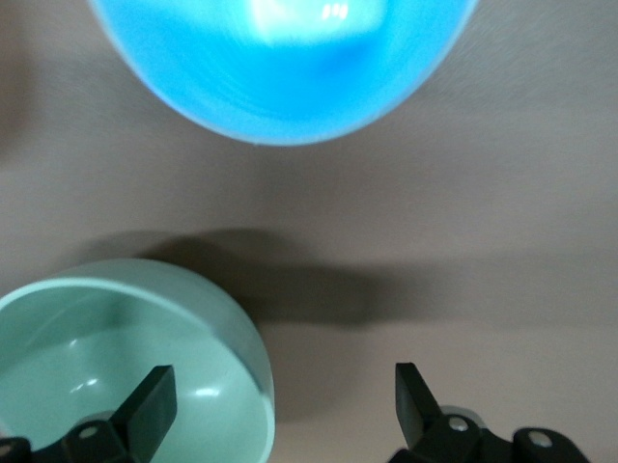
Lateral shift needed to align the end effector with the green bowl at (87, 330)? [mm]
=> 113 mm left
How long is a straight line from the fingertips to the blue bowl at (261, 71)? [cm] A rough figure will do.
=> approx. 13 cm
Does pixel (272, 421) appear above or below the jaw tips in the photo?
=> below
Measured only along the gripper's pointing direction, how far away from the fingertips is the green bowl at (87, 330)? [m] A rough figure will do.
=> approx. 0.04 m
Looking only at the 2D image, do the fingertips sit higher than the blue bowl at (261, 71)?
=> no
